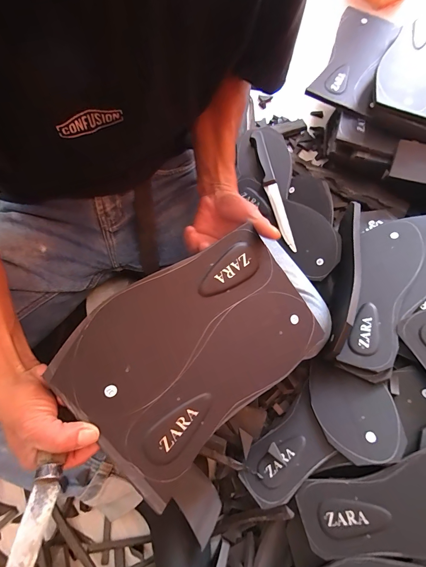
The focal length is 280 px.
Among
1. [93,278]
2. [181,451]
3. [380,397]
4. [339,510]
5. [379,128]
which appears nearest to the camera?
[181,451]

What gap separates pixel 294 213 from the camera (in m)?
0.51

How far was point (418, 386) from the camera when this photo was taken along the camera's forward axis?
0.39m

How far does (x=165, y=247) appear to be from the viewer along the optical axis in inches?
16.66

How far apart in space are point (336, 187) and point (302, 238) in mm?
175

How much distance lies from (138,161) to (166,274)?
28.7 centimetres

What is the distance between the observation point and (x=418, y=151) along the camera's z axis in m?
0.47

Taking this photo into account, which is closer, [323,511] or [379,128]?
[323,511]

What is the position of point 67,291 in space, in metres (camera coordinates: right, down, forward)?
(-0.211, 0.012, 0.407)

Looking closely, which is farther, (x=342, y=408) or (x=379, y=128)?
(x=379, y=128)

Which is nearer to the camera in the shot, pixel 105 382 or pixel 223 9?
pixel 105 382

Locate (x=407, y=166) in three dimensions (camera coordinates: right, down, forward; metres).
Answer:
(0.326, -0.197, 0.473)

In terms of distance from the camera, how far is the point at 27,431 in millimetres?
235

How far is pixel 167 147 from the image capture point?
462 mm

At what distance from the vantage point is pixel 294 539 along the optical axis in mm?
364

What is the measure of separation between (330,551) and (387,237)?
0.44 m

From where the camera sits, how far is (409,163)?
1.548ft

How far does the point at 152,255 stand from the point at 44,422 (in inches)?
9.50

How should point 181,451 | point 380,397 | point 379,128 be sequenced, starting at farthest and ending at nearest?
1. point 379,128
2. point 380,397
3. point 181,451

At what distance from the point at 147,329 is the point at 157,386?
0.06m

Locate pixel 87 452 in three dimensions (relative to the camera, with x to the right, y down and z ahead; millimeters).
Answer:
(-118, 160, 265)

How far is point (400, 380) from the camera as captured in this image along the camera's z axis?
0.40m

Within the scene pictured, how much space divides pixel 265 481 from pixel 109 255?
0.38 meters
